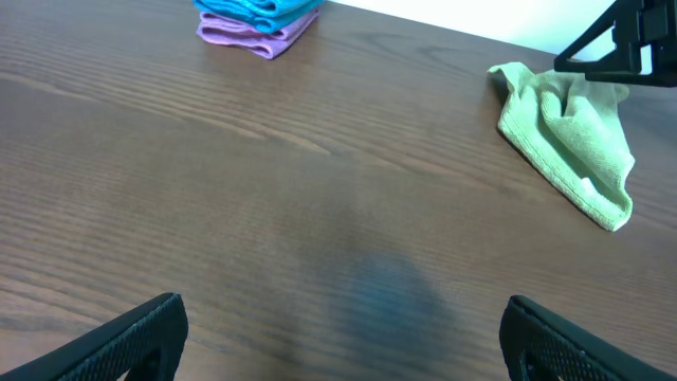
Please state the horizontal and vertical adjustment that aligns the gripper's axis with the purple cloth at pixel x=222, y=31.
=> Left by 142 millimeters, then up by 64 millimeters
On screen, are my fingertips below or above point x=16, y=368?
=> Above
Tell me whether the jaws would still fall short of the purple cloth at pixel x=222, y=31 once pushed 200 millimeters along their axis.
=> Yes
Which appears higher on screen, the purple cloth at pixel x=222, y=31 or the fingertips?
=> The purple cloth at pixel x=222, y=31
